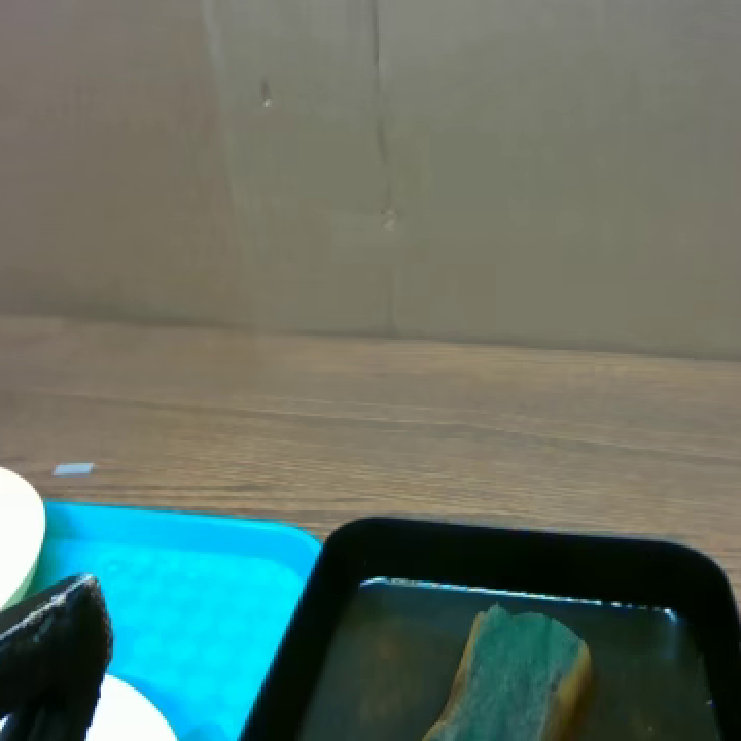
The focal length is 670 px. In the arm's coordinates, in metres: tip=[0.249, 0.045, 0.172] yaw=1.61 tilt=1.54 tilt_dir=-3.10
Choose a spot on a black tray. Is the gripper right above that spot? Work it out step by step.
Black tray: at (387, 554)
Where the gripper would land: below the picture
Gap right in the picture ≈ -0.023 m
Gap up in the picture ≈ 0.194 m
Picture right, in the arm's axes = (cos(yaw), sin(yaw)) = (cos(1.61), sin(1.61)) = (-0.039, 0.999)
Picture up, in the arm's axes = (-sin(yaw), cos(yaw)) = (-0.999, -0.039)
Move = gap right × picture right + gap up × picture up = -0.023 × (-0.039, 0.999) + 0.194 × (-0.999, -0.039) = (-0.193, -0.031) m
New position = tip + move = (0.249, 0.045) + (-0.193, -0.031) = (0.056, 0.014) m
Length of the move = √((-0.193)² + (-0.031)²) = 0.195 m
Lined up (within 0.02 m)? 0.195 ≥ 0.02, so no
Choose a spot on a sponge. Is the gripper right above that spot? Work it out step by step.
Sponge: at (517, 663)
Where the gripper would land: below the picture
Gap right in the picture ≈ 0.034 m
Gap up in the picture ≈ 0.115 m
Picture right, in the arm's axes = (cos(yaw), sin(yaw)) = (cos(1.61), sin(1.61)) = (-0.039, 0.999)
Picture up, in the arm's axes = (-sin(yaw), cos(yaw)) = (-0.999, -0.039)
Move = gap right × picture right + gap up × picture up = 0.034 × (-0.039, 0.999) + 0.115 × (-0.999, -0.039) = (-0.116, 0.029) m
New position = tip + move = (0.249, 0.045) + (-0.116, 0.029) = (0.133, 0.074) m
Length of the move = √((-0.116)² + 0.029²) = 0.120 m
Lined up (within 0.02 m)? 0.120 ≥ 0.02, so no
